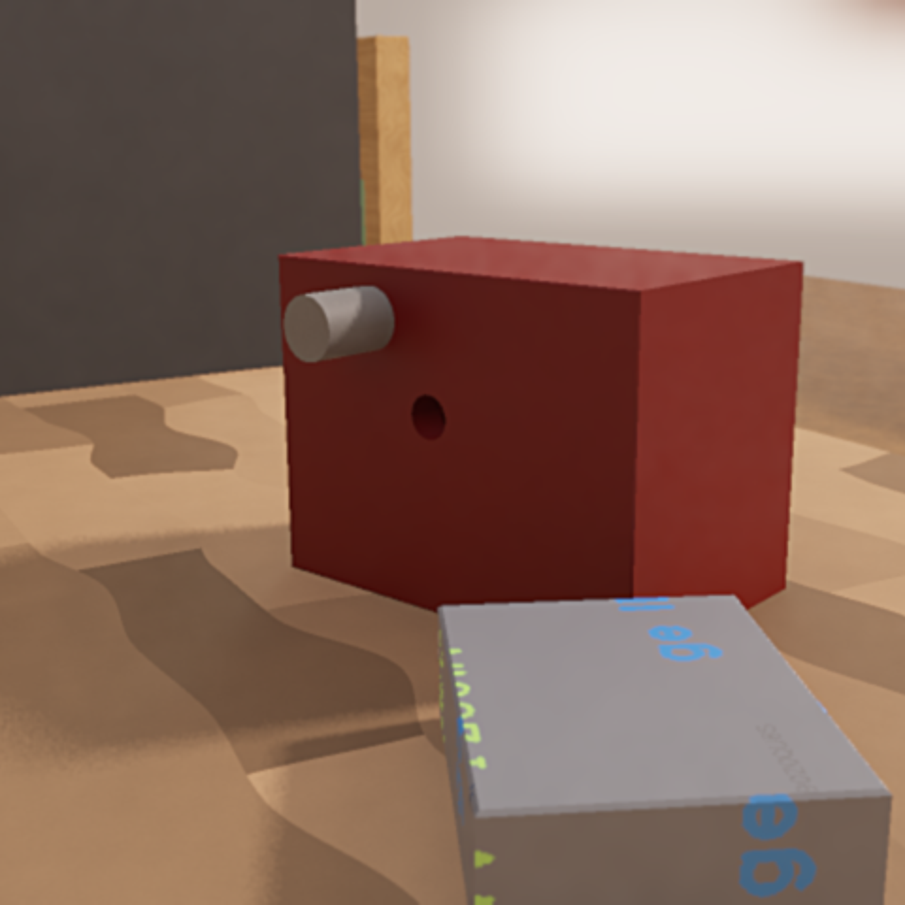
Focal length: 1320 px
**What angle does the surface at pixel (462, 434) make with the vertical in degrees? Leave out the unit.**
0

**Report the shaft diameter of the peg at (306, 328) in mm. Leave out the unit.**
16

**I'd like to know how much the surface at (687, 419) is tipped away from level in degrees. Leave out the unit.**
90

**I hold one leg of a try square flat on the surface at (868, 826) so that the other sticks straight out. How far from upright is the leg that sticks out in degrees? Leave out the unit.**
90

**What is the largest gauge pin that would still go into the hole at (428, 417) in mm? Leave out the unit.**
12

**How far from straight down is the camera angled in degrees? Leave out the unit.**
76

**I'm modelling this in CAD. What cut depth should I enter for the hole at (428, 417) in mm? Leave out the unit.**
10

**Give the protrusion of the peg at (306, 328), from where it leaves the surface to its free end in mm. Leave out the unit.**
22

